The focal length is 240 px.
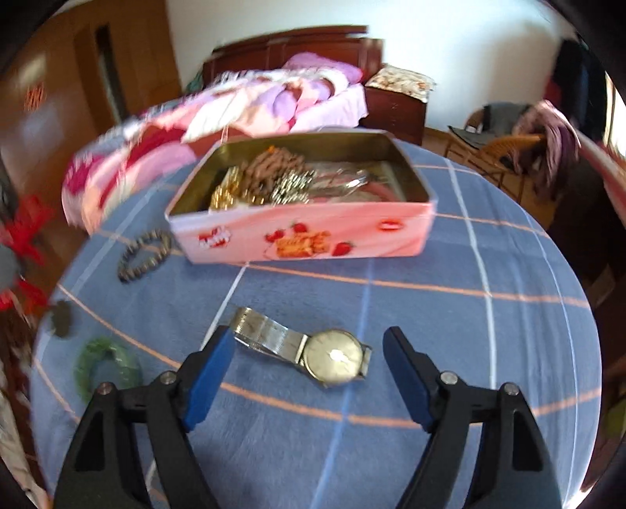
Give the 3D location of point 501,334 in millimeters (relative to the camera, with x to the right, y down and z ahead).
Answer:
(132, 45, 116)

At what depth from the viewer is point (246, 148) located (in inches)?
9.83

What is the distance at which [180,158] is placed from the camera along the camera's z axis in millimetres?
485

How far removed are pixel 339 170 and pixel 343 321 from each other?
17.9 centimetres

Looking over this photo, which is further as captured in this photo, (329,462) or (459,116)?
(459,116)

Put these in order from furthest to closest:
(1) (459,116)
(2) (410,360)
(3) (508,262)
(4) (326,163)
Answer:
(1) (459,116) > (4) (326,163) > (3) (508,262) > (2) (410,360)

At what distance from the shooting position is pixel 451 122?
1639mm

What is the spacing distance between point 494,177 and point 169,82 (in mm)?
3761

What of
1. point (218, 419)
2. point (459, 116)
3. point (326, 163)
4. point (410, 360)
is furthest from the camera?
point (459, 116)

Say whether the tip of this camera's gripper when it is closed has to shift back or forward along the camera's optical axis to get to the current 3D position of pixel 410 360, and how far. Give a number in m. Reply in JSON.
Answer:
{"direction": "back", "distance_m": 0.049}

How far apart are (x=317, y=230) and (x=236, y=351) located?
3.61 inches

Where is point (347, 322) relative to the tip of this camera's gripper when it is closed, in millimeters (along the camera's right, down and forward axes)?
(24, -3, 12)

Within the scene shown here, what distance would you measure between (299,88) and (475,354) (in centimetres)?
117.0

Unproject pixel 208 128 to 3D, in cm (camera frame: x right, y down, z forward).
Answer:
(-33.0, -46.9, 66.8)

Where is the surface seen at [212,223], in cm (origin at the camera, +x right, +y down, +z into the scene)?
(-6.3, -2.9, 15.2)

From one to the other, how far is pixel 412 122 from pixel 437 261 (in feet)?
6.460

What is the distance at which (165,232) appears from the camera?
21.0cm

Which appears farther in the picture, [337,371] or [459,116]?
[459,116]

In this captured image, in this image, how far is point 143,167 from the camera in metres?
0.480

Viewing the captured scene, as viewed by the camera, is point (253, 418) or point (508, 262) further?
point (508, 262)

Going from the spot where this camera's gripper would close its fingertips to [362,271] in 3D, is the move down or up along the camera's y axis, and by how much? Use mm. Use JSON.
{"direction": "up", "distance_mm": 34}

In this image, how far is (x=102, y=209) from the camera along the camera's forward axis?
55.0 centimetres

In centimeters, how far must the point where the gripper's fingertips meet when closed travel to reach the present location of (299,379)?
2.7

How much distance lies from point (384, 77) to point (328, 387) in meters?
2.134

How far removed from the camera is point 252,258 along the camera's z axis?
0.581ft

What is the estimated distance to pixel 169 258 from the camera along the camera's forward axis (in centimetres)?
19.0

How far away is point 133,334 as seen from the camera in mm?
142
